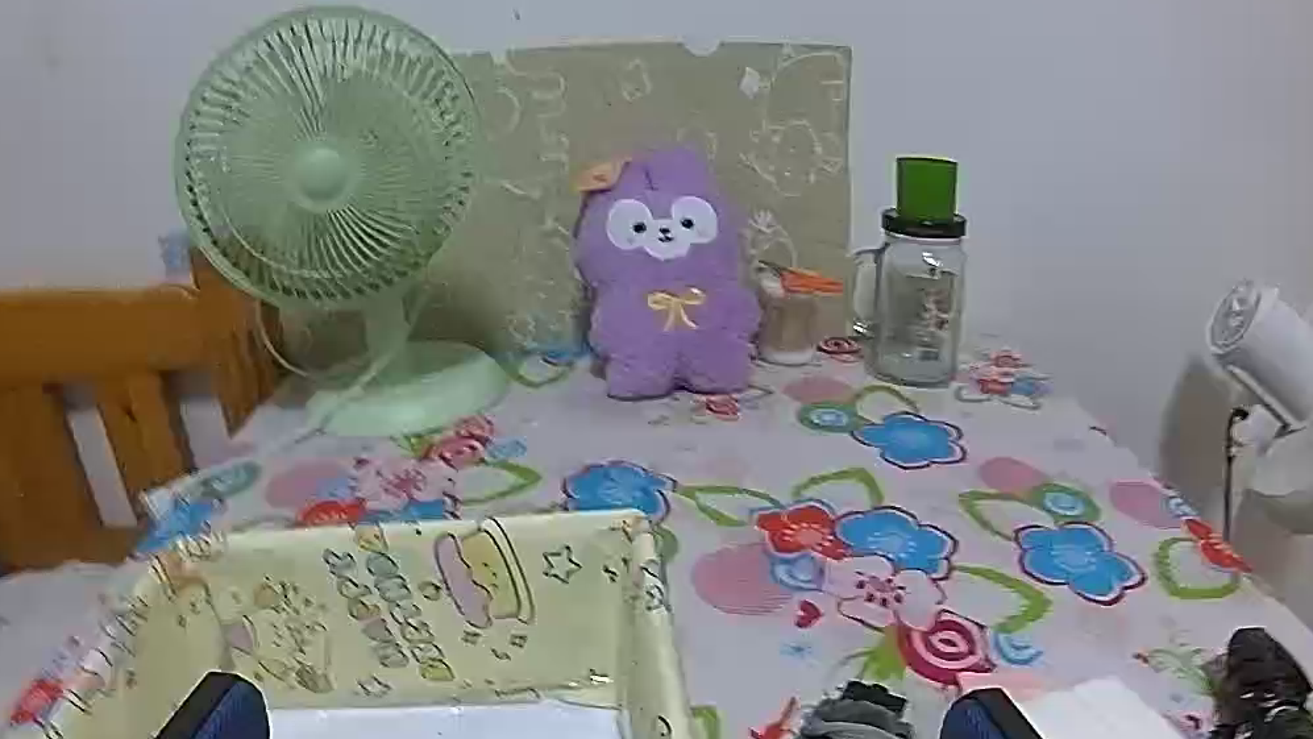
To slide the mint-green fan horizontally in the image until it touches the purple plush, which way does the mint-green fan move, left or right?
right
In the camera image, which one lacks the other on its right side: the mint-green fan or the purple plush?
the purple plush
